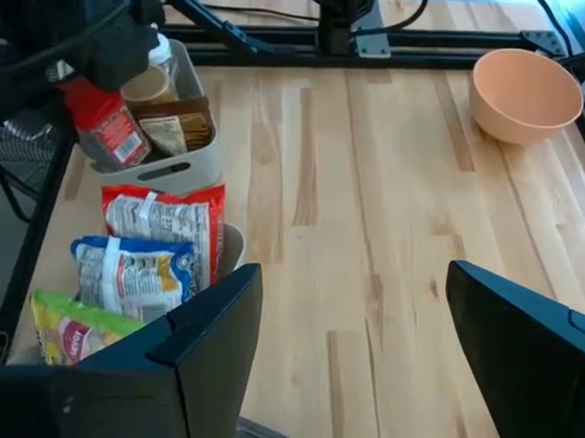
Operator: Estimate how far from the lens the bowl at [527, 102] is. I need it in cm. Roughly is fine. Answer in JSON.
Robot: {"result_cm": 58}
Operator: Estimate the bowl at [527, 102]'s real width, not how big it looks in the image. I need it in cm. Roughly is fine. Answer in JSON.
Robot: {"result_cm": 15}
